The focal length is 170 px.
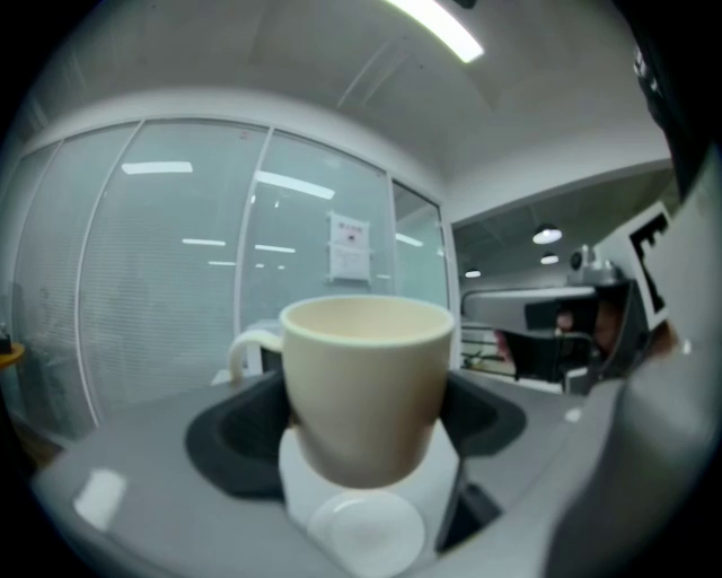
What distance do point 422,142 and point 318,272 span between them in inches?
96.75

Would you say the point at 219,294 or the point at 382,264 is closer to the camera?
the point at 219,294

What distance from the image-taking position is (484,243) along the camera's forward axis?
185.87 inches

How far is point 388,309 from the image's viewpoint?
4.11 inches

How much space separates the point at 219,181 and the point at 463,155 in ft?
8.766

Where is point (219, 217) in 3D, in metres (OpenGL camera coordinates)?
(-0.784, 0.401, -0.726)

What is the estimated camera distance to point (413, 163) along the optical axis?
1.720 metres

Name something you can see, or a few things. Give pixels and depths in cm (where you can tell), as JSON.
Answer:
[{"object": "cup", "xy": [367, 377], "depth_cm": 4.4}, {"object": "white tray", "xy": [367, 528]}]

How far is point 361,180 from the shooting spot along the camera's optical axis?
1269mm

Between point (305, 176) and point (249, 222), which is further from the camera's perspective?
point (305, 176)

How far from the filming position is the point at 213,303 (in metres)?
0.698

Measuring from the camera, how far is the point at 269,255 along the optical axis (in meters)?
0.870

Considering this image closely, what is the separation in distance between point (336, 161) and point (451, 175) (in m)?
1.699

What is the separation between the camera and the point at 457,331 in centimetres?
180.3

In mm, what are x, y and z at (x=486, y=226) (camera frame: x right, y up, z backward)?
(3335, 1735, -3846)

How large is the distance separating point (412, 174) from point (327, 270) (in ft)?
5.112

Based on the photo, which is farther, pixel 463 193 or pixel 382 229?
pixel 463 193

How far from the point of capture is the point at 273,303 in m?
0.866
